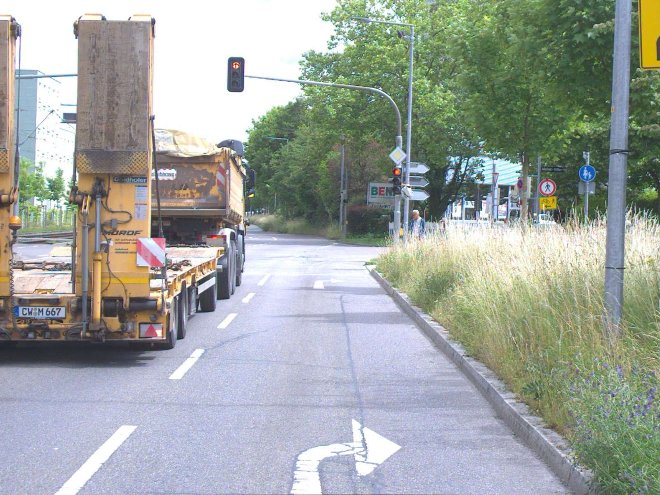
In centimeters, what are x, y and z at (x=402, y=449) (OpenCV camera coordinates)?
(49, 135, 954)

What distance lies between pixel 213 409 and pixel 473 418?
6.84 ft

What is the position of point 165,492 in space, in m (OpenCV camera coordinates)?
(-0.92, 1.37, 7.94)

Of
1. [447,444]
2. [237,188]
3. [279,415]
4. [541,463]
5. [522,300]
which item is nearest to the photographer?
[541,463]

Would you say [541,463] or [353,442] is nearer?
[541,463]

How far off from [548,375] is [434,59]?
6806 cm

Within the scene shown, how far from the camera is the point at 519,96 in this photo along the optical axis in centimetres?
2926

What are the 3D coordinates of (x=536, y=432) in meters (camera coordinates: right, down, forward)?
(1.40, 1.25, 9.61)

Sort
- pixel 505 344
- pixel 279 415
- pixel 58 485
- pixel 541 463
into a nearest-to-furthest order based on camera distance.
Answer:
pixel 58 485, pixel 541 463, pixel 279 415, pixel 505 344

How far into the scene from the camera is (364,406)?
11585 mm

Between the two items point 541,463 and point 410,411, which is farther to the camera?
point 410,411

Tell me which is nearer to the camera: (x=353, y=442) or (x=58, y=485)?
(x=58, y=485)

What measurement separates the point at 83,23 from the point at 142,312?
2867 mm

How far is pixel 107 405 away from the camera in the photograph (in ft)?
38.1

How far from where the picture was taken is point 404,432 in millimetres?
10154

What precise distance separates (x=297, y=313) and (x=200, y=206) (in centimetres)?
361

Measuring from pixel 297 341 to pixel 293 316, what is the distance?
421 cm

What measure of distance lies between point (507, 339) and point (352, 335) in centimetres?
632

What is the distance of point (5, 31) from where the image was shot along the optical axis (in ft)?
45.6

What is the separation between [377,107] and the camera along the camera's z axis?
256ft

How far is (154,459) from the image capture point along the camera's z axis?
9035 mm

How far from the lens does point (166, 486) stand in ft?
26.5

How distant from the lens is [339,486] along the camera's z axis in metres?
8.23
